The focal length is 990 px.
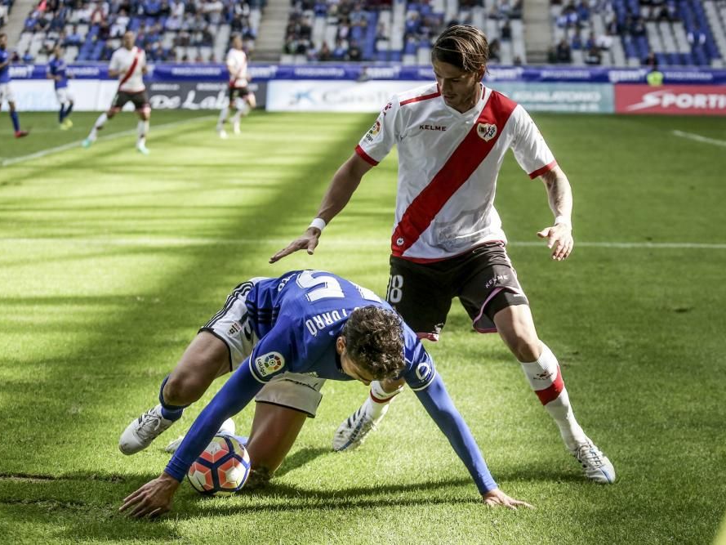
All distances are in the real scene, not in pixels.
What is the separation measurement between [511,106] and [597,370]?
228cm

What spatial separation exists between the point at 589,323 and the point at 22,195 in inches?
342

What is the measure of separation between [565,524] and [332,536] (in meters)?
0.99

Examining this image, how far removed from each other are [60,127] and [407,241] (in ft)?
68.9

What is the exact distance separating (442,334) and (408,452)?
95.3 inches

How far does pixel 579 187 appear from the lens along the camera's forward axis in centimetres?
1538

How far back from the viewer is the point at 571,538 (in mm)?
4009

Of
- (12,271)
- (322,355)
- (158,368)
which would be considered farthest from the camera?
(12,271)

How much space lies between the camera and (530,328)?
464 cm

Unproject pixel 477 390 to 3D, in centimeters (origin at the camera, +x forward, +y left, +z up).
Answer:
(599, -69, -71)

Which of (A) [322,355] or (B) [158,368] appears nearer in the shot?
(A) [322,355]

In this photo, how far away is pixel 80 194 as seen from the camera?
13.7 metres

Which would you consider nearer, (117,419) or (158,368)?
(117,419)

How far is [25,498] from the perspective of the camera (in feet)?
13.6

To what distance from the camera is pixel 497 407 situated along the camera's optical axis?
18.7 feet

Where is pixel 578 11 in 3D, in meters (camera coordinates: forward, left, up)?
(43.63, -9.51, 11.53)

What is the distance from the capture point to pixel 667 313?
8119 mm

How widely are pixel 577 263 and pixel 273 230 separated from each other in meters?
3.49

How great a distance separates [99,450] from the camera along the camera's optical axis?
4746mm

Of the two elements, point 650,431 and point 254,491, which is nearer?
point 254,491

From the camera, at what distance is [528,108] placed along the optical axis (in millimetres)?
32166

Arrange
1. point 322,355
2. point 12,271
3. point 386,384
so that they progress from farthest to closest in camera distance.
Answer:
point 12,271, point 386,384, point 322,355

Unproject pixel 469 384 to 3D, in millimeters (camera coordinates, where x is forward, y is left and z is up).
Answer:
(6107, -661, -692)
